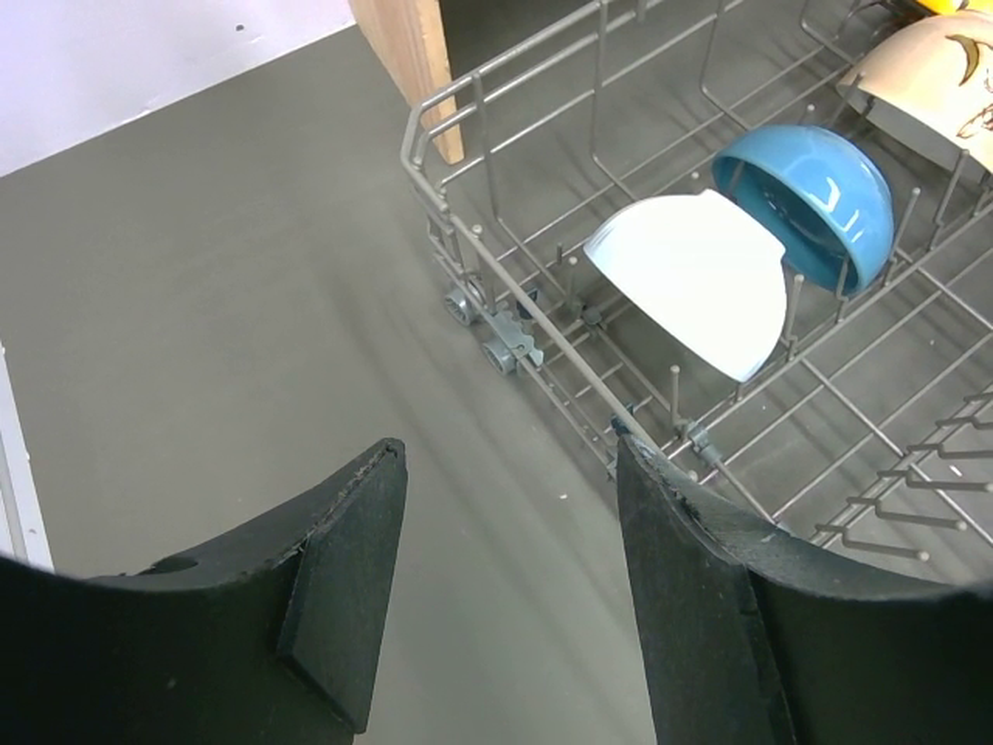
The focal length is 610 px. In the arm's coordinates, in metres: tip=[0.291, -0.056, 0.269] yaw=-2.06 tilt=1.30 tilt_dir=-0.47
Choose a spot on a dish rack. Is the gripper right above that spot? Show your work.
Dish rack: at (857, 443)
Where the gripper would land: (544, 571)
Gap right in the picture ≈ 0.205 m
Gap up in the picture ≈ 0.076 m
Picture right, in the arm's axes = (cos(yaw), sin(yaw)) = (cos(-2.06), sin(-2.06)) = (-0.470, -0.883)
Picture up, in the arm's axes = (-sin(yaw), cos(yaw)) = (0.883, -0.470)
Move = gap right × picture right + gap up × picture up = 0.205 × (-0.470, -0.883) + 0.076 × (0.883, -0.470) = (-0.029, -0.217) m
Target = tip + move = (0.291, -0.056) + (-0.029, -0.217) = (0.262, -0.273) m
Distance to move = √((-0.029)² + (-0.217)²) = 0.219 m
Lined up (within 0.02 m)? 0.219 ≥ 0.02, so no
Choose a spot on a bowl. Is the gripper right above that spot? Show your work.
Bowl: at (801, 179)
Where the gripper would land: (544, 571)
Gap right in the picture ≈ 0.143 m
Gap up in the picture ≈ 0.176 m
Picture right, in the arm's axes = (cos(yaw), sin(yaw)) = (cos(-2.06), sin(-2.06)) = (-0.470, -0.883)
Picture up, in the arm's axes = (-sin(yaw), cos(yaw)) = (0.883, -0.470)
Move = gap right × picture right + gap up × picture up = 0.143 × (-0.470, -0.883) + 0.176 × (0.883, -0.470) = (0.088, -0.209) m
Target = tip + move = (0.291, -0.056) + (0.088, -0.209) = (0.379, -0.265) m
Distance to move = √(0.088² + (-0.209)²) = 0.227 m
Lined up (within 0.02 m)? 0.227 ≥ 0.02, so no
